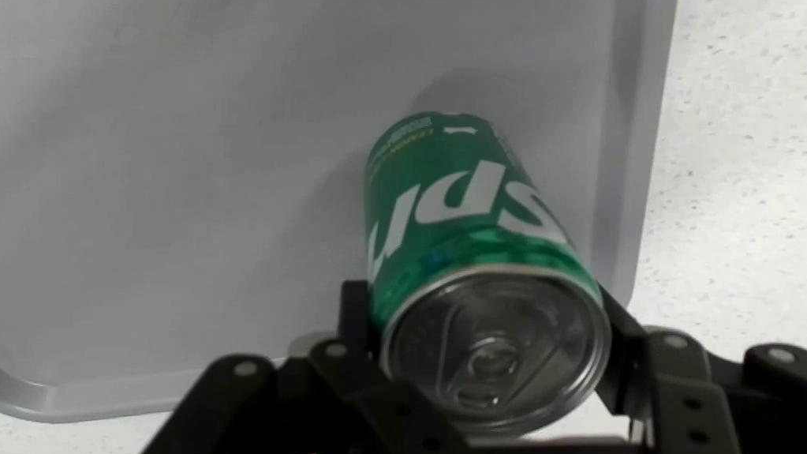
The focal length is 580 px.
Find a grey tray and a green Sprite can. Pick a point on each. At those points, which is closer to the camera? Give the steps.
Grey tray: at (121, 120), depth: about 27.2 cm
Green Sprite can: at (489, 317), depth: about 13.8 cm
Comparison: 13.8 < 27.2
Closer to the camera: green Sprite can
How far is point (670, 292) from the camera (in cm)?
34.5
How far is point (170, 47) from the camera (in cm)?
25.2
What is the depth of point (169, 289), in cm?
33.6
